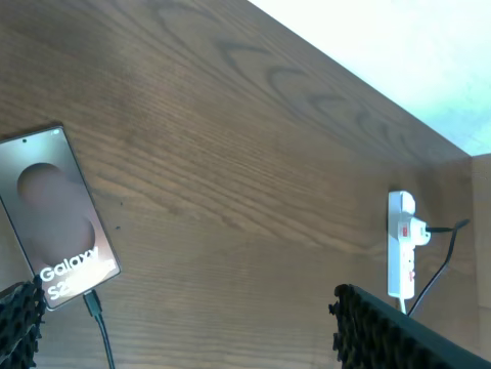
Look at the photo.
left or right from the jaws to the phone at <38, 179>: Left
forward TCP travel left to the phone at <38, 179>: 8.4 in
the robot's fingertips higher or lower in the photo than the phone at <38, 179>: Lower
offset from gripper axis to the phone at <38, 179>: 5.9 in to the left, 2.5 in down
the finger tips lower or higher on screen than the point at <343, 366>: Higher
